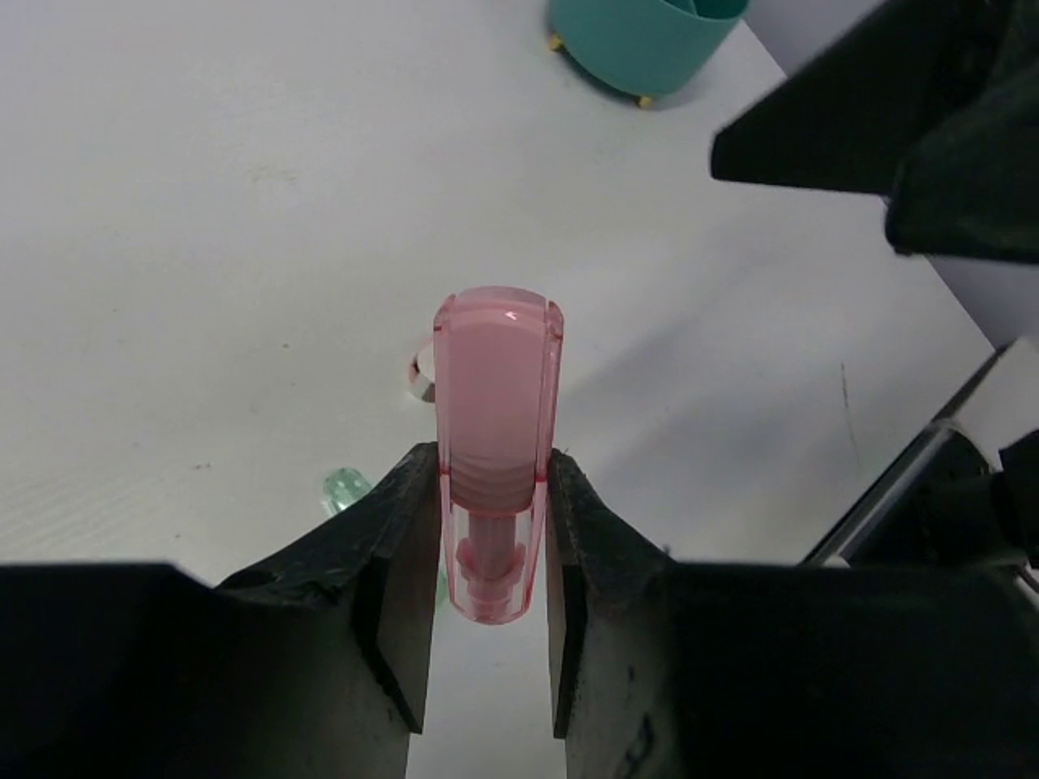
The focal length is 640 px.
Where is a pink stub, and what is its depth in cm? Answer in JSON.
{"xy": [495, 333], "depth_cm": 12.5}
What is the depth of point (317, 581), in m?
0.073
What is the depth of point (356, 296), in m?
0.371
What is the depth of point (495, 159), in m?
0.456
